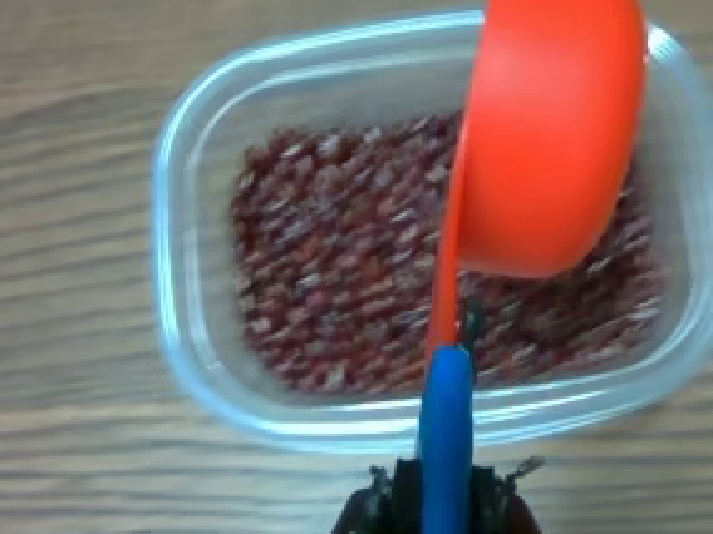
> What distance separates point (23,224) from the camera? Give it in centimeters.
I'd estimate 32.4 cm.
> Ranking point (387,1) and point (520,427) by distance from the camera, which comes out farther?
Looks like point (387,1).
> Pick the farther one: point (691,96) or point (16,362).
My answer is point (16,362).
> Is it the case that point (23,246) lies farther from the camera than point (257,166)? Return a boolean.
True
